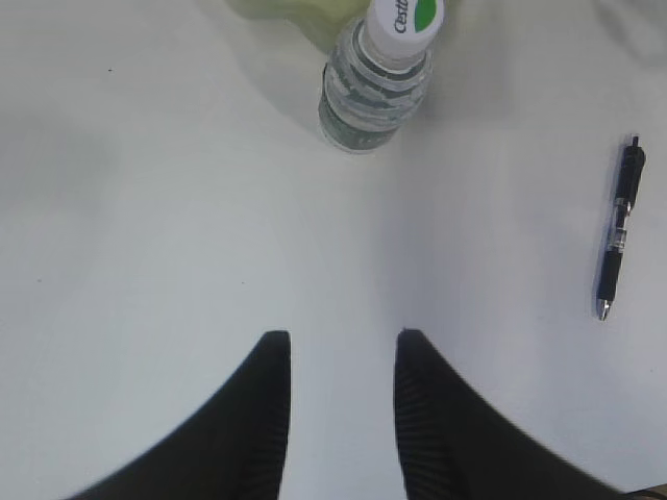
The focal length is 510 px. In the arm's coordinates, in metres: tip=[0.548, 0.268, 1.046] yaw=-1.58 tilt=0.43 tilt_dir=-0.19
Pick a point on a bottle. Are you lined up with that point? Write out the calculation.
Bottle: pixel (377, 72)
Going straight down, the gripper lands at: (309, 297)
Gap right in the image ≈ 0.028 m
Gap up in the image ≈ 0.123 m
Image right, in the arm's axes = (cos(yaw), sin(yaw)) = (cos(-1.58), sin(-1.58)) = (-0.009, -1.000)
Image up, in the arm's axes = (-sin(yaw), cos(yaw)) = (1.000, -0.009)
Move = gap right × image right + gap up × image up = 0.028 × (-0.009, -1.000) + 0.123 × (1.000, -0.009) = (0.123, -0.029) m
New position = tip + move = (0.548, 0.268) + (0.123, -0.029) = (0.671, 0.239) m
Length of the move = √(0.123² + (-0.029)²) = 0.126 m
Lined up (within 0.02 m)? 0.126 ≥ 0.02, so no
